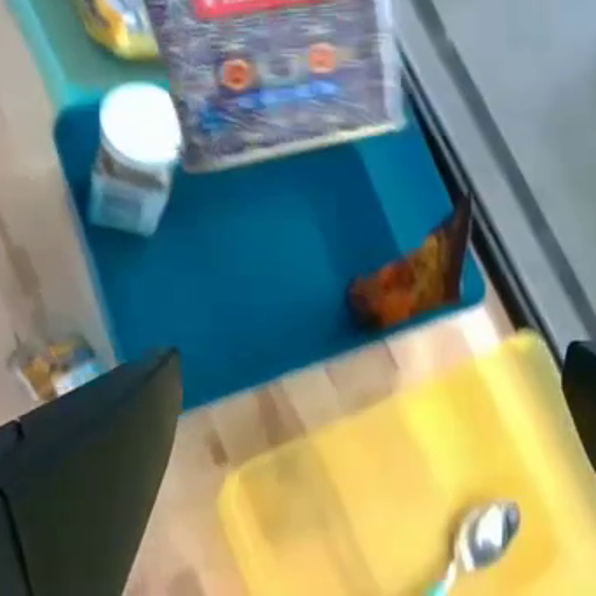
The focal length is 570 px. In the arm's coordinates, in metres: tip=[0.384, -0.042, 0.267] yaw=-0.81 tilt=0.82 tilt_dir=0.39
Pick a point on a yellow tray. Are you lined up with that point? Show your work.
Yellow tray: pixel (345, 506)
Going straight down, the gripper lands at: (186, 468)
Gap right in the image ≈ 0.109 m
Gap up in the image ≈ -0.021 m
Image right, in the arm's axes = (cos(yaw), sin(yaw)) = (cos(-0.81), sin(-0.81)) = (0.689, -0.724)
Image up, in the arm's axes = (-sin(yaw), cos(yaw)) = (0.724, 0.689)
Move = gap right × image right + gap up × image up = 0.109 × (0.689, -0.724) + (-0.021) × (0.724, 0.689) = (0.060, -0.093) m
New position = tip + move = (0.384, -0.042) + (0.060, -0.093) = (0.444, -0.135) m
Length of the move = √(0.060² + (-0.093)²) = 0.111 m
Lined up (within 0.02 m)? 0.111 ≥ 0.02, so no
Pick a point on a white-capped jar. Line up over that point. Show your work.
White-capped jar: pixel (140, 128)
Going straight down, the gripper lands at: (186, 468)
Gap right in the image ≈ -0.056 m
Gap up in the image ≈ 0.157 m
Image right, in the arm's axes = (cos(yaw), sin(yaw)) = (cos(-0.81), sin(-0.81)) = (0.689, -0.724)
Image up, in the arm's axes = (-sin(yaw), cos(yaw)) = (0.724, 0.689)
Move = gap right × image right + gap up × image up = -0.056 × (0.689, -0.724) + 0.157 × (0.724, 0.689) = (0.075, 0.149) m
New position = tip + move = (0.384, -0.042) + (0.075, 0.149) = (0.459, 0.107) m
Length of the move = √(0.075² + 0.149²) = 0.167 m
Lined up before moving (within 0.02 m)? 0.167 ≥ 0.02, so no
